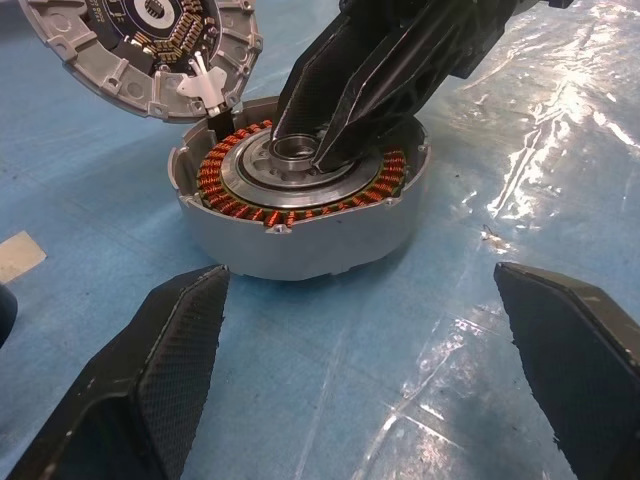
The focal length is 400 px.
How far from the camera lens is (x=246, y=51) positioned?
17.4 cm

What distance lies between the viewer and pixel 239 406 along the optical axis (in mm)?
112

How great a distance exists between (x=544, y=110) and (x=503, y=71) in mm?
62

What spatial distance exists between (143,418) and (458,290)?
4.42 inches

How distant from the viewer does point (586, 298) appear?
2.84 inches

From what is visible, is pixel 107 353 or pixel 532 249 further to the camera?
pixel 532 249

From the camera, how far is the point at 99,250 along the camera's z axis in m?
0.160

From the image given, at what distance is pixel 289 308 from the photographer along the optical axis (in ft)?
0.449

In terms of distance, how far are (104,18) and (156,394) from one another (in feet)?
0.456

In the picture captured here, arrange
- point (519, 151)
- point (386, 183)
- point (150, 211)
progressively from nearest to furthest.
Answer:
1. point (386, 183)
2. point (150, 211)
3. point (519, 151)

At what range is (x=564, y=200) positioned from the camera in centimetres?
17.7

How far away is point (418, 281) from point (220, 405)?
0.260 ft

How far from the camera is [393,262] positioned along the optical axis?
15.2cm

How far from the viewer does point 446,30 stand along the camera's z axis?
0.394ft

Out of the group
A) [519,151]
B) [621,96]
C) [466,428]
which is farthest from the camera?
[621,96]

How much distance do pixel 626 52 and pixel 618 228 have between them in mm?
240

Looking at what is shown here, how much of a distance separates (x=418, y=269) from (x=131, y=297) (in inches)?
4.21

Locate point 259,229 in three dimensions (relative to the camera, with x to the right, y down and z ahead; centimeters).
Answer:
(-1.7, -0.4, 11.1)

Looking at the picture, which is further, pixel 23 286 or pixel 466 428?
pixel 23 286

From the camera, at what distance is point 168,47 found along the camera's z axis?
0.503 ft

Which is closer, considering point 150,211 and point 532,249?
point 532,249

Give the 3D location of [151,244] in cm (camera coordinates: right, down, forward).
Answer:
(-7.0, 0.0, 16.2)

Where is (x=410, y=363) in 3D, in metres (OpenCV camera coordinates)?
(0.028, 0.037, 0.121)
